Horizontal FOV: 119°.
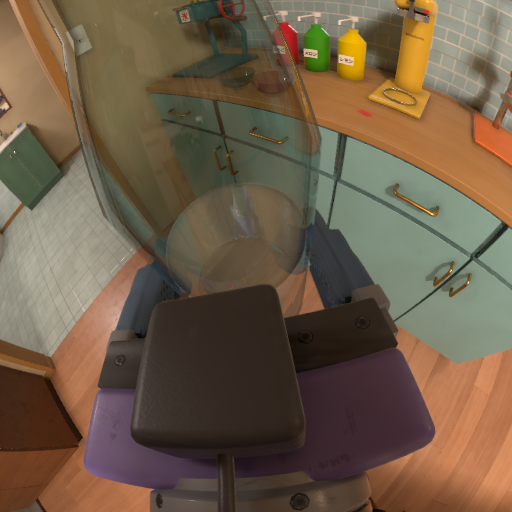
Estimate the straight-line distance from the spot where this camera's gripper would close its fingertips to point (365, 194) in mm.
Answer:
546

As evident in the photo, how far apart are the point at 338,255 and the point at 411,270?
71.2 centimetres

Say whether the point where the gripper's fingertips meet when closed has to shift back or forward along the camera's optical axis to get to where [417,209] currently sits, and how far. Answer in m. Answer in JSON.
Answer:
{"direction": "forward", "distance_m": 0.338}

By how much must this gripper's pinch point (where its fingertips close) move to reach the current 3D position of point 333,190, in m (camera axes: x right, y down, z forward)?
(0.233, -0.176, 0.504)

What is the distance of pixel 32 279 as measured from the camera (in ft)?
4.912

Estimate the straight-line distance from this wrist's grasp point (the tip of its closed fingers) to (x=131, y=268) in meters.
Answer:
1.459

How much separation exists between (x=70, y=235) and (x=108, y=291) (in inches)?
31.88

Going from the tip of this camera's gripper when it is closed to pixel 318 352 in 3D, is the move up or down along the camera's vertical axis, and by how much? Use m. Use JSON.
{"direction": "down", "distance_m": 0.037}

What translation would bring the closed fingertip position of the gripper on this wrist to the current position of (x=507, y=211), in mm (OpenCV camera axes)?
(525, -80, 150)

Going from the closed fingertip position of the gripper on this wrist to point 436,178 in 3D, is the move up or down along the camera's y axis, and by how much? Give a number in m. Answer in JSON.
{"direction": "up", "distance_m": 0.152}

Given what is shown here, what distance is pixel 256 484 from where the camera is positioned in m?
0.035

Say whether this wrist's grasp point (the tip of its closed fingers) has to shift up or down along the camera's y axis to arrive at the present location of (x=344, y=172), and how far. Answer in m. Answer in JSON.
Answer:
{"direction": "up", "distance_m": 0.204}

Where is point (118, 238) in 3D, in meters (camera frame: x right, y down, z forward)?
(-0.963, -0.123, 1.538)

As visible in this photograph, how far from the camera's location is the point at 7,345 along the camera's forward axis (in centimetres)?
81.2

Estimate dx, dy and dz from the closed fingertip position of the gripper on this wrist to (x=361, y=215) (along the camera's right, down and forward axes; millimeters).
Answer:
(313, -105, 495)

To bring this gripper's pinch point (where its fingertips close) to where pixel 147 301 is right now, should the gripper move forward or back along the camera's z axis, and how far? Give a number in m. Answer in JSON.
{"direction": "back", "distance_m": 0.052}

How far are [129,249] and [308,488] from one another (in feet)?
5.483

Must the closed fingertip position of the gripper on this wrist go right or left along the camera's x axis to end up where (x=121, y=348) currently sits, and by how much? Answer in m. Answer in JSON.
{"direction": "left", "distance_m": 0.035}

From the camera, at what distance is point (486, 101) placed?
45.1cm

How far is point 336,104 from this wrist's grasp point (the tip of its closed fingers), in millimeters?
560
